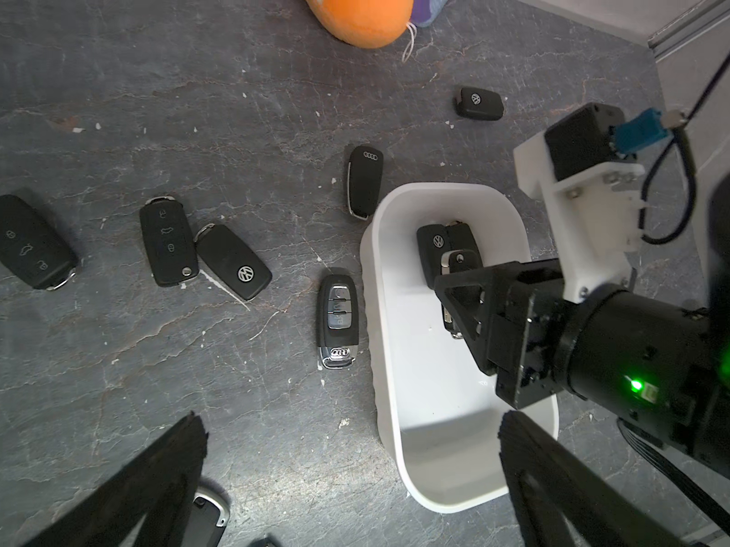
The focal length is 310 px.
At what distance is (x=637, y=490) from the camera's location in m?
0.397

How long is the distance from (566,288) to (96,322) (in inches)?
12.45

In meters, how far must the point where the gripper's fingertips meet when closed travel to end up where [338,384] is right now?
0.196

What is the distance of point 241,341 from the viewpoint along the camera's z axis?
0.261 metres

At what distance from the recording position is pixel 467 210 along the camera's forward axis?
33.0cm

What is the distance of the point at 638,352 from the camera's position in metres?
0.138

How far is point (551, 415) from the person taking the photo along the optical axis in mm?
287

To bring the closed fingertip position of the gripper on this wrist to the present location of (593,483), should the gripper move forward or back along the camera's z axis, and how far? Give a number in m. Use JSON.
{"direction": "back", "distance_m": 0.025}

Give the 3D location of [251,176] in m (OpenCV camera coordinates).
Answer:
(-0.107, -0.086, 0.282)

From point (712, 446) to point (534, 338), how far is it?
6.5 cm

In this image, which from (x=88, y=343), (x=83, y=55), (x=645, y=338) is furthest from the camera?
(x=83, y=55)

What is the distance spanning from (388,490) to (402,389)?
0.084 m

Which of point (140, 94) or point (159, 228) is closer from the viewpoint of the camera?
point (159, 228)

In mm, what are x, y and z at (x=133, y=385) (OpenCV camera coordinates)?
(-178, 80, 231)

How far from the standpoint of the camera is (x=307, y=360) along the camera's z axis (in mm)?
279

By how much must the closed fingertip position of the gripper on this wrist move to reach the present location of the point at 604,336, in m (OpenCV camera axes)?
(0.115, -0.020, 0.051)

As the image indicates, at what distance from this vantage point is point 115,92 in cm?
25.1

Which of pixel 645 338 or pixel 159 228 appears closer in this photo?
pixel 645 338

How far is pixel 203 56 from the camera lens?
0.923 feet

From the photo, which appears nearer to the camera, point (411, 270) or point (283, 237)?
point (283, 237)

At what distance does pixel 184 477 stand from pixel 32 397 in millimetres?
223

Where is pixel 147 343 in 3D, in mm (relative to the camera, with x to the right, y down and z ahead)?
(-172, 51, 237)

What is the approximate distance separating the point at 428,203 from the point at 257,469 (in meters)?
0.269

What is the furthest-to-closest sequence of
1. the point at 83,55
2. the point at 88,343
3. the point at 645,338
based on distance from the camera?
the point at 83,55 > the point at 88,343 > the point at 645,338

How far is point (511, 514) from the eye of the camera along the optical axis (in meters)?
0.331

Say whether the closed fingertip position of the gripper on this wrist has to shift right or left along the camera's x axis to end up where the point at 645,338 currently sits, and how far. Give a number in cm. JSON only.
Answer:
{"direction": "right", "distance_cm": 12.3}

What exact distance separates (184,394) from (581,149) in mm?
304
